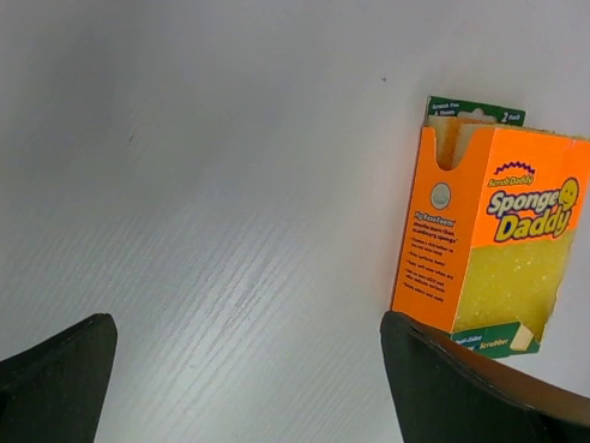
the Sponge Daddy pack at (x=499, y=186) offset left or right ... Right by 11.7 cm.
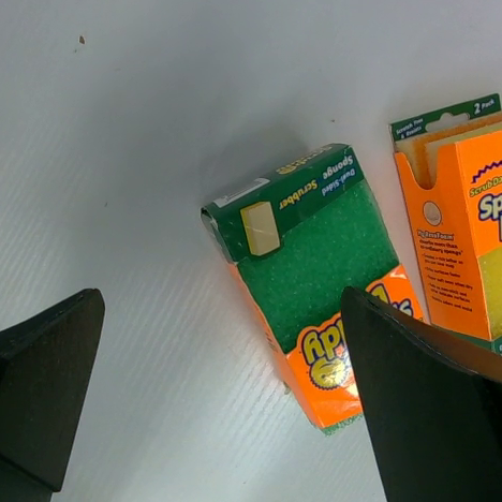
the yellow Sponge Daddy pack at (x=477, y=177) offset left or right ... Right by 11.9 cm.
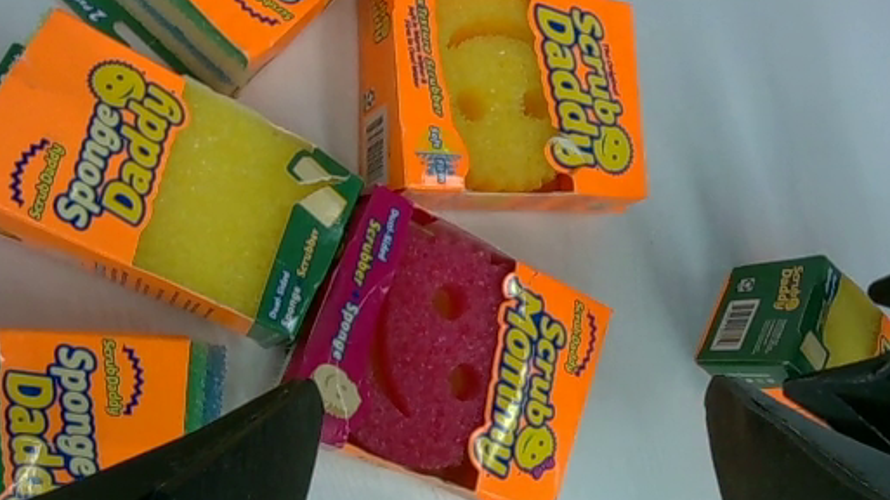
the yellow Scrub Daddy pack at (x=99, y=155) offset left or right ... Left by 13.6 cm.
